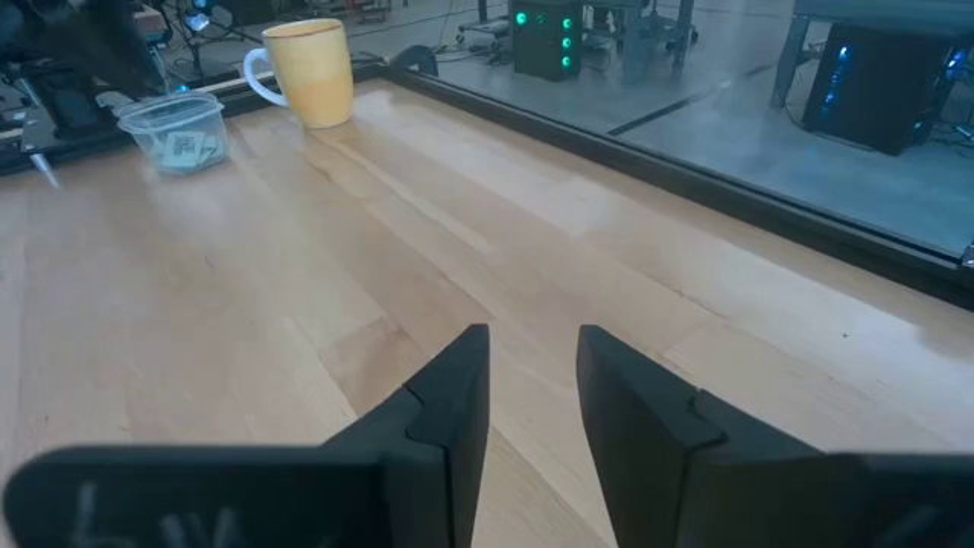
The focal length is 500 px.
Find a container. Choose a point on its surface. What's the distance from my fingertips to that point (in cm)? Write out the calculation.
Where the fingertips would meet: at (536, 356), depth ~ 10.9 cm
Container: at (174, 122), depth ~ 46.8 cm
Forward = object depth - fingertip depth = 46.8 - 10.9 = 35.9 cm
Right of the fingertips ~ -31.1 cm
Down from the fingertips ~ -16.2 cm
Straight-line distance = sqrt(forward**2 + right**2 + down**2) = sqrt(35.9**2 + (-31.1)**2 + (-16.2)**2) = 50.2 cm
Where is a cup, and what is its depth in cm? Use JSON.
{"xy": [306, 46], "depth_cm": 51.0}
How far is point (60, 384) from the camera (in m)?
0.278
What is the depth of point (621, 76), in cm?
338.1
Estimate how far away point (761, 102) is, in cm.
290.3
